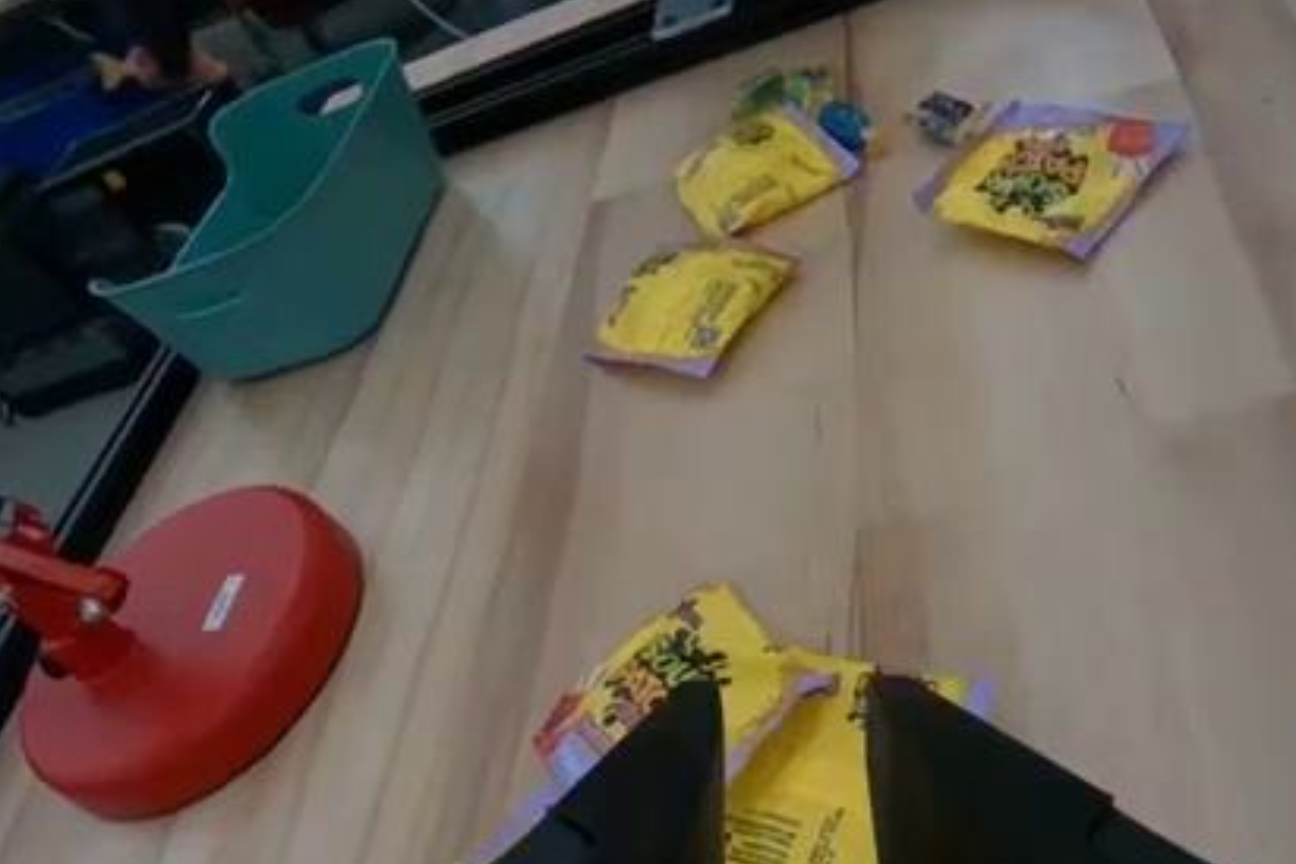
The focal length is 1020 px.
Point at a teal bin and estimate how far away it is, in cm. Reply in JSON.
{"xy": [279, 285], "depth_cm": 50.3}
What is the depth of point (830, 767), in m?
0.27
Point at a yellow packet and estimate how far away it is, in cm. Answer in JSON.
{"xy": [777, 162], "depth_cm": 47.5}
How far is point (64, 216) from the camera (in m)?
2.33
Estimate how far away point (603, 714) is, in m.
0.31
